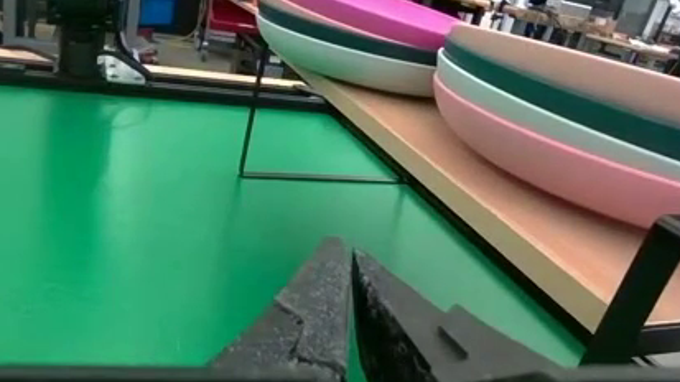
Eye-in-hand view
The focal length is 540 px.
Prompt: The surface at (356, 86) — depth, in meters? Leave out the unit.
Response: 0.35

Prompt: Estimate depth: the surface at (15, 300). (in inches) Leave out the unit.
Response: 12

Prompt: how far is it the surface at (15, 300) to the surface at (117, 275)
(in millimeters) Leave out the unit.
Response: 64

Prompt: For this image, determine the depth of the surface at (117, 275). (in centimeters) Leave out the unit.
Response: 35

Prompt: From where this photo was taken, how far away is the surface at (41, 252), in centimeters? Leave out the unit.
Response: 35

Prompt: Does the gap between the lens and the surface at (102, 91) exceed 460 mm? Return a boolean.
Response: true

